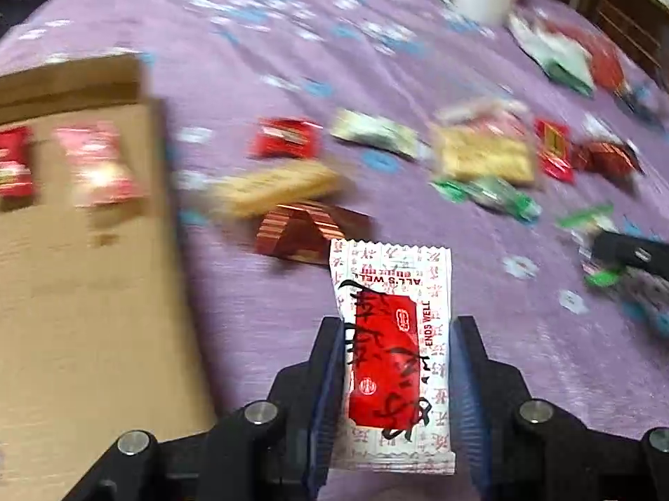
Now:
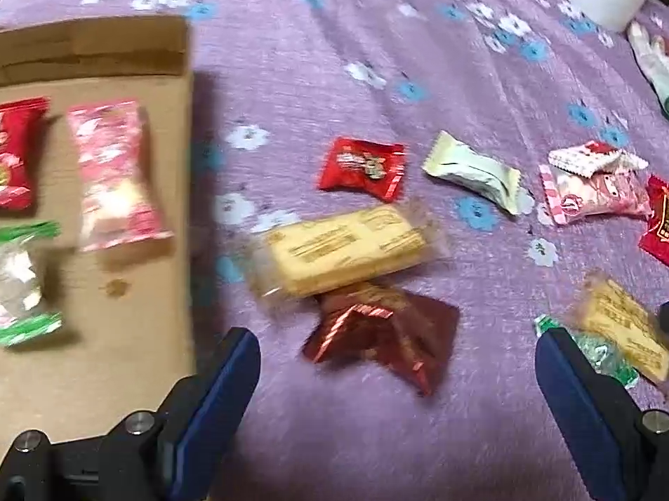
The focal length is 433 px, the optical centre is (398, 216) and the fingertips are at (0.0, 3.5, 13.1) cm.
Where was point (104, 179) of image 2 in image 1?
[91, 163]
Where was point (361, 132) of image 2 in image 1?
[280, 117]
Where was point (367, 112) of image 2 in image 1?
[283, 106]
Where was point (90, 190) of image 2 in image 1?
[80, 172]
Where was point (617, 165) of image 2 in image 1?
[496, 110]
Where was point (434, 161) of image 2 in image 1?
[342, 128]
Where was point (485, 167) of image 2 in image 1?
[383, 125]
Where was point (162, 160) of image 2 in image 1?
[133, 152]
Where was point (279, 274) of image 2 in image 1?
[232, 206]
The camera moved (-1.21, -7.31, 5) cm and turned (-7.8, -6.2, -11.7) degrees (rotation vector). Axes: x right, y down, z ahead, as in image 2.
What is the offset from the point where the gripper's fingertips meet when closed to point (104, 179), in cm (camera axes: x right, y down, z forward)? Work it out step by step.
In image 1: (91, 163)
Lens distortion: too large to triangulate
Depth ~ 15.7 cm
Right of the camera ~ -12.9 cm
Down from the camera ~ -1.6 cm
Offset = (right, down, depth) - fingertips = (-12.9, -1.6, 15.7) - (0.0, 3.5, 13.1) = (-12.9, -5.1, 2.6) cm
Between the fingers? no
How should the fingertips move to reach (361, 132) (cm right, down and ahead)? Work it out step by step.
In image 1: (280, 117)
Lens distortion: small
Corrected for the turn = (280, 117) rotated by (7.8, 6.2, 11.7) degrees = (354, 38)
Parallax in y = 38 - 132 = -94 px
Pixels from centre = 38 - 216 = -178 px
Depth = (focal length * move down - pixels from centre * move ahead) / parallax = (433 * (-7.31) - (-178) * 5) / (-94) = (-3165.23 - (-890)) / (-94) = -2275.23 / (-94) = 24.2 cm
Right of the camera = (x - centre x) * depth / focal length = (361 - 398) * 24.2 / 433 = -2.1 cm
Down from the camera = (y - centre y) * depth / focal length = (132 - 216) * 24.2 / 433 = -4.7 cm
Offset = (right, down, depth) - fingertips = (-2.1, -4.7, 24.2) - (0.0, 3.5, 13.1) = (-2.1, -8.2, 11.1) cm
Between the fingers? no
